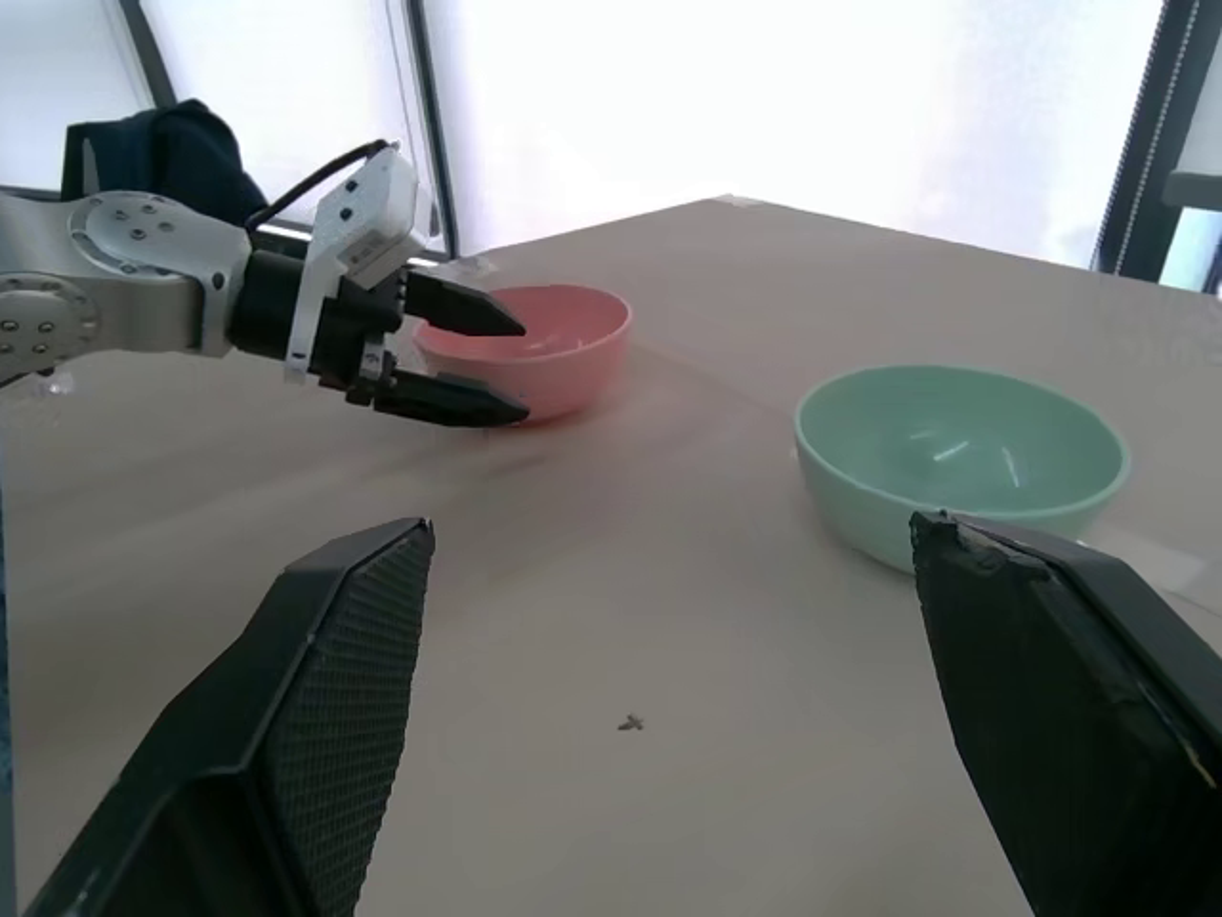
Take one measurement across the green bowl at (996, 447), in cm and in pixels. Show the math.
Real size ≈ 12.6 cm
Edges: (807, 489), (1106, 423)
Size in pixels = √((1106 - 807)² + (489 - 423)²) = 306 px
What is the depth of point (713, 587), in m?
0.316
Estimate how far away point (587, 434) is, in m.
0.425
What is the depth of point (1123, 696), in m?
0.061
